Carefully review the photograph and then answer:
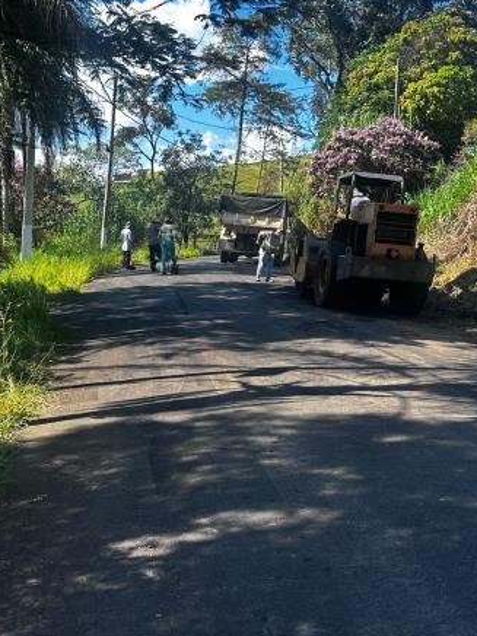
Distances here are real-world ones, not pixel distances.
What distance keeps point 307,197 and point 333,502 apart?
3082cm

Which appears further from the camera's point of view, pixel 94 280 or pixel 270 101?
pixel 270 101

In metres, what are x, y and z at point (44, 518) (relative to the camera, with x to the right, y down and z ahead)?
(-1.14, 1.17, 4.66)

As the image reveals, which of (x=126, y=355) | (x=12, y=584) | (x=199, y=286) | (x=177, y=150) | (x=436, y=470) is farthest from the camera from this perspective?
(x=177, y=150)

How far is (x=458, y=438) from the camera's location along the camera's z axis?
20.2ft

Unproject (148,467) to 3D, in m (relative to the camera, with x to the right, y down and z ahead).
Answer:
(-0.63, 1.03, 5.49)

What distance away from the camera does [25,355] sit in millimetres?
9550

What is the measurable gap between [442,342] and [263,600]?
8437 millimetres

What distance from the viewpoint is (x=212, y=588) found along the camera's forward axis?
12.2 feet

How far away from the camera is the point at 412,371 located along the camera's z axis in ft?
29.3

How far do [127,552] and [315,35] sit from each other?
40.4 meters

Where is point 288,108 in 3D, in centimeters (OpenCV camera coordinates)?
(295, -1248, 4673)

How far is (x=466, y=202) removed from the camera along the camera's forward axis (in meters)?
17.9

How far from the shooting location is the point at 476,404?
7362 millimetres

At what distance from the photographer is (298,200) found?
37.3 meters

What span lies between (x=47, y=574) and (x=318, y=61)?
44532mm

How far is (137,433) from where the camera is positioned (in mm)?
6402

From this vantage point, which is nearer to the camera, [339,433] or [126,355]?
[339,433]

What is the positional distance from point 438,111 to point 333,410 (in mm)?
25524

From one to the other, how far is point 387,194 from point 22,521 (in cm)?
1249

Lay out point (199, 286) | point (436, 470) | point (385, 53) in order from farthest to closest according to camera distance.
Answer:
point (385, 53), point (199, 286), point (436, 470)

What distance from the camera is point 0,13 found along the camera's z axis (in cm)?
1089

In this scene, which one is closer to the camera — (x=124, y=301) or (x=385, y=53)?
(x=124, y=301)
